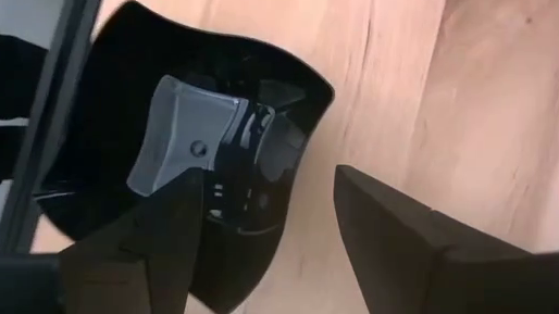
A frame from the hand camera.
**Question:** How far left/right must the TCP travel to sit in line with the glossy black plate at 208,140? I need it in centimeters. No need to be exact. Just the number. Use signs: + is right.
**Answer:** -2

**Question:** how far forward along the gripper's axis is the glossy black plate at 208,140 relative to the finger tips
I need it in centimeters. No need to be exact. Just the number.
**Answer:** 4

